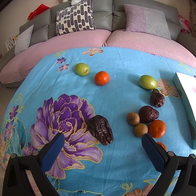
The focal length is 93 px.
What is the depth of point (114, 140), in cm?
16.0
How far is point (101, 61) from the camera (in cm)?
29.2
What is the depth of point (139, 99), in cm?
20.4
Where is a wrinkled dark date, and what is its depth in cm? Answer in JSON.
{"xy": [100, 129], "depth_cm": 14.8}
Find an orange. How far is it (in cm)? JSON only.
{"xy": [156, 129], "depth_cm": 14.3}
